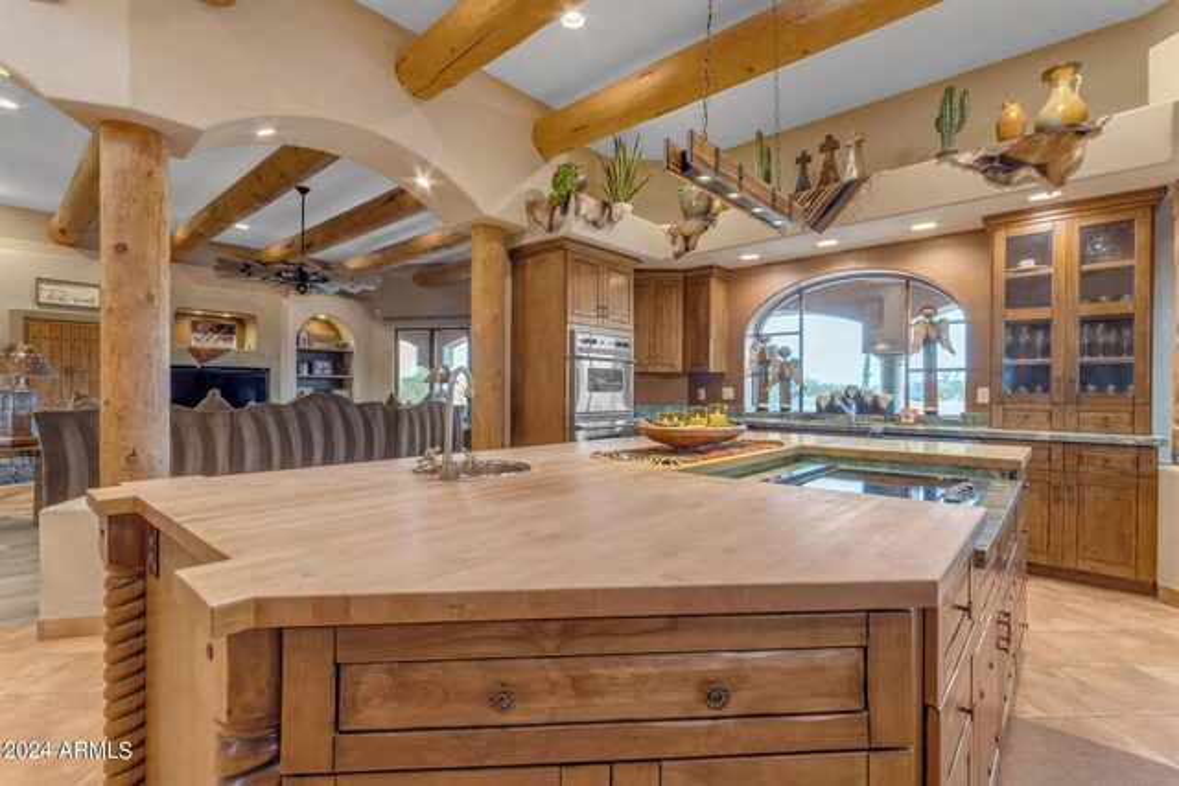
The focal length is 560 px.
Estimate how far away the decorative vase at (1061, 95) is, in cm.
310.5
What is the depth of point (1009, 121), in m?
3.316
